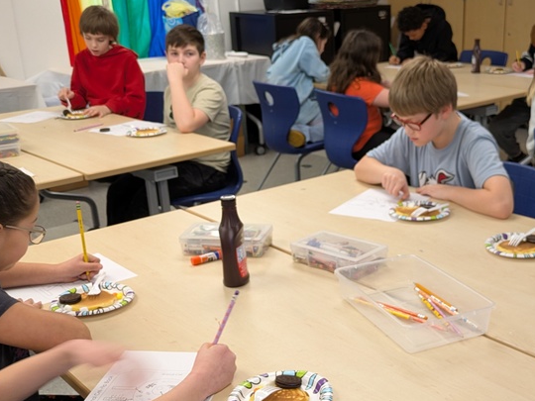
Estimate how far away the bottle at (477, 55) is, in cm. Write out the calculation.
Endpoints: (478, 38), (475, 73)
Real size ≈ 23.1 cm
Size in pixels = √((478 − 475)² + (73 − 38)²) = 35 px
Focal length ≈ 730 px
Depth = focal length × real size / size in pixels = 730 × 23.1 / 35 = 481.8 cm
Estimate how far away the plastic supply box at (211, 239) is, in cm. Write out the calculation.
Endpoints: (179, 238), (272, 240)
Real size ≈ 23.3 cm
Size in pixels = √((272 − 179)² + (240 − 238)²) = 93 px
Depth = focal length × real size / size in pixels = 730 × 23.3 / 93 = 182.9 cm
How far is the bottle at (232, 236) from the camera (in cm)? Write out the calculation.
Endpoints: (228, 195), (236, 288)
Real size ≈ 20.8 cm
Size in pixels = √((236 − 228)² + (288 − 195)²) = 93 px
Depth = focal length × real size / size in pixels = 730 × 20.8 / 93 = 163.3 cm
